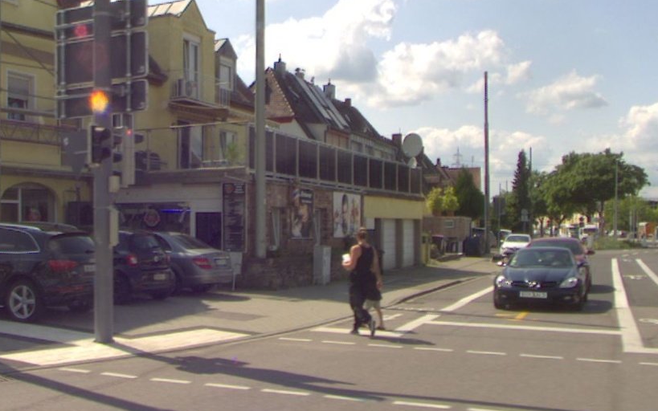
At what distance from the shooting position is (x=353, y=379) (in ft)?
30.3

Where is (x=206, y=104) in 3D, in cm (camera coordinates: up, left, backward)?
(341, 428, -2742)

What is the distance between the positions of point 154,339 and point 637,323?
9197 millimetres

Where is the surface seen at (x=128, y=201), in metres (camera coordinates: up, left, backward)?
(0.15, 5.81, -22.46)

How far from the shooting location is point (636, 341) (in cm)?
1314

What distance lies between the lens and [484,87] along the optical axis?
5752 centimetres

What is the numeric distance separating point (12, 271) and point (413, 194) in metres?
26.2

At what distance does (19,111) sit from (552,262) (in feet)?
45.0

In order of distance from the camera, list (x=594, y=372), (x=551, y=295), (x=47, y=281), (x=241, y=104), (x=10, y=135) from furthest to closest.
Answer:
(x=241, y=104) > (x=10, y=135) > (x=551, y=295) > (x=47, y=281) > (x=594, y=372)

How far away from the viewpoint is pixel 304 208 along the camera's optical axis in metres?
24.6

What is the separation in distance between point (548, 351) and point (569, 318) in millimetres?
5150

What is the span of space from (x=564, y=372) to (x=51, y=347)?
6735mm

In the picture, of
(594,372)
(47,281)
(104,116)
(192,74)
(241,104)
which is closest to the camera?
(594,372)

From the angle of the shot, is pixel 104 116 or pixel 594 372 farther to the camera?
pixel 104 116

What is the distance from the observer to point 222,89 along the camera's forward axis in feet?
93.1

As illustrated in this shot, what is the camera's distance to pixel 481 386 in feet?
29.5

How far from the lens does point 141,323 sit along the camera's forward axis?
524 inches

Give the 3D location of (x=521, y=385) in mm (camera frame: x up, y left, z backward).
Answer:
(-1893, -2030, -9059)

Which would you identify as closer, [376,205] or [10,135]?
[10,135]

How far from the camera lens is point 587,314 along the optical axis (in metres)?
17.8

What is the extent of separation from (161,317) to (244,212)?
22.3 feet

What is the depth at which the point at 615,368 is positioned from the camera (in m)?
10.5

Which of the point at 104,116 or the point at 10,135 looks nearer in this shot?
the point at 104,116
